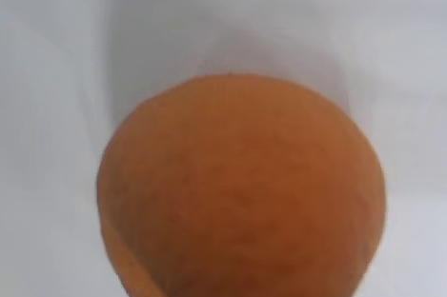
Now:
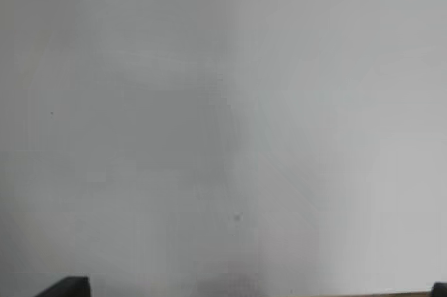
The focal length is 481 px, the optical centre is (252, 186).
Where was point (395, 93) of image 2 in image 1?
out of view
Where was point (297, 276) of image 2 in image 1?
out of view
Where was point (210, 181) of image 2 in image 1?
out of view
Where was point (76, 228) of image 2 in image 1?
out of view
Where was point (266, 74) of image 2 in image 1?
out of view
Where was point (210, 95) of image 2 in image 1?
out of view
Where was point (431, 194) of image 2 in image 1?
out of view
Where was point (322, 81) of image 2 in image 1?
out of view
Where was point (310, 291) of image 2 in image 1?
out of view
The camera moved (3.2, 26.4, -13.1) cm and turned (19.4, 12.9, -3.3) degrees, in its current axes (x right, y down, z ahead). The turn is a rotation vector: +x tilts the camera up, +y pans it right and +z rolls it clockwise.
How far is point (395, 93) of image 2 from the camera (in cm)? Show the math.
Match in image 1: out of view, so can't triangulate
Estimated depth: about 31.4 cm
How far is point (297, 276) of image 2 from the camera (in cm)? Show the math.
Match in image 1: out of view, so can't triangulate
Estimated depth: about 34.0 cm
